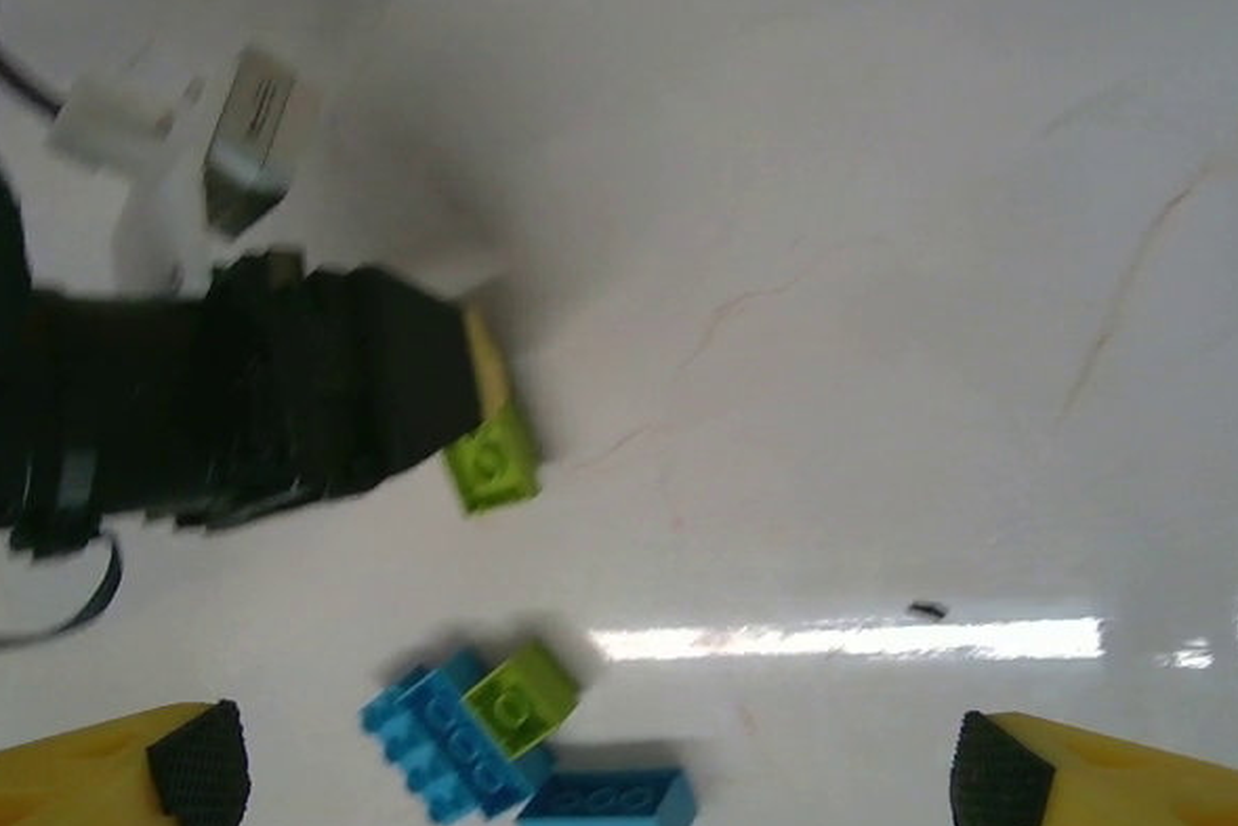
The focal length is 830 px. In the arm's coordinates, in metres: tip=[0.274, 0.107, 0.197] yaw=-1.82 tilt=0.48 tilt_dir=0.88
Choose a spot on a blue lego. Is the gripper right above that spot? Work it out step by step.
Blue lego: at (627, 818)
Going straight down, the gripper lands at: (853, 415)
Gap right in the image: about -0.062 m
Gap up in the image: about -0.150 m
Image right, in the arm's axes = (cos(yaw), sin(yaw)) = (cos(-1.82), sin(-1.82)) = (-0.247, -0.969)
Image up, in the arm's axes = (-sin(yaw), cos(yaw)) = (0.969, -0.247)
Move = gap right * image right + gap up * image up = -0.062 * (-0.247, -0.969) + (-0.150) * (0.969, -0.247) = (-0.130, 0.097) m
Target = tip + move = (0.274, 0.107) + (-0.130, 0.097) = (0.144, 0.204) m
Length of the move = sqrt((-0.130)^2 + 0.097^2) = 0.162 m
Lined up (within 0.02 m)? 0.162 >= 0.02, so no
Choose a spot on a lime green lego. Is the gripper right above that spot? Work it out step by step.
Lime green lego: at (524, 700)
Going straight down, the gripper lands at: (853, 415)
Gap right in the image: about -0.110 m
Gap up in the image: about -0.120 m
Image right, in the arm's axes = (cos(yaw), sin(yaw)) = (cos(-1.82), sin(-1.82)) = (-0.247, -0.969)
Image up, in the arm's axes = (-sin(yaw), cos(yaw)) = (0.969, -0.247)
Move = gap right * image right + gap up * image up = -0.110 * (-0.247, -0.969) + (-0.120) * (0.969, -0.247) = (-0.089, 0.136) m
Target = tip + move = (0.274, 0.107) + (-0.089, 0.136) = (0.185, 0.243) m
Length of the move = sqrt((-0.089)^2 + 0.136^2) = 0.163 m
Lined up (within 0.02 m)? 0.163 >= 0.02, so no
